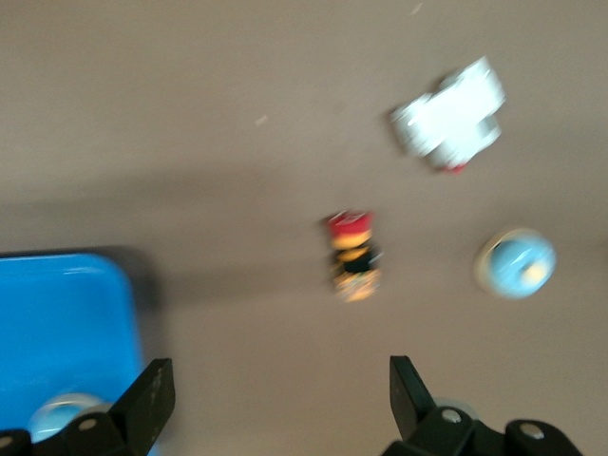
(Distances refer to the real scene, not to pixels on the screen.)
line length pixel [583, 407] to pixel [341, 361]: 30.0 centimeters.
farther of pixel [214, 351] and pixel [285, 29]: Pixel [214, 351].
pixel [583, 407] z distance from camera: 42.8 centimeters.
viewer distance to pixel [388, 89]: 33.1 centimeters.
pixel [69, 236] range from camera: 33.2 centimeters.
pixel [341, 361] camera range: 38.6 centimeters.
depth of pixel [410, 289]: 37.6 centimeters.
